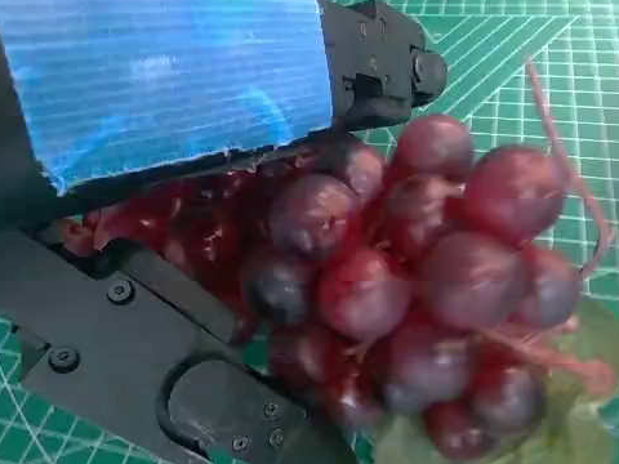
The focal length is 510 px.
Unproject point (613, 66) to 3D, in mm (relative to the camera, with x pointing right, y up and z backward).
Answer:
(128, 70, -207)

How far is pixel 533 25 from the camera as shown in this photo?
0.776 ft

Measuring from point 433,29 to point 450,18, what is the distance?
0.013 m

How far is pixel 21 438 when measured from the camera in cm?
13.9

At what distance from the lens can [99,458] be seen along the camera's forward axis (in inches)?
5.19

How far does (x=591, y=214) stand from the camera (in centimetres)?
15.5

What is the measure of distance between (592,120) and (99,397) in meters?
0.189

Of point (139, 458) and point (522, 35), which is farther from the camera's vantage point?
point (522, 35)

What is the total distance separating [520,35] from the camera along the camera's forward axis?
23.2cm

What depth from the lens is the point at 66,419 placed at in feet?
0.461

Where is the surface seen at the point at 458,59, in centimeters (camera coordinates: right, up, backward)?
(6.7, 7.7, -22.6)

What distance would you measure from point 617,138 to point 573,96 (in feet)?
0.094

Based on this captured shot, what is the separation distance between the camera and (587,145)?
179 millimetres

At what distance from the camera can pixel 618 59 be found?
209mm

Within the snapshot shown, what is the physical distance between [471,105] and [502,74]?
0.086 ft

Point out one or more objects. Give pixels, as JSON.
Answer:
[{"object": "grapes", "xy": [439, 279]}]
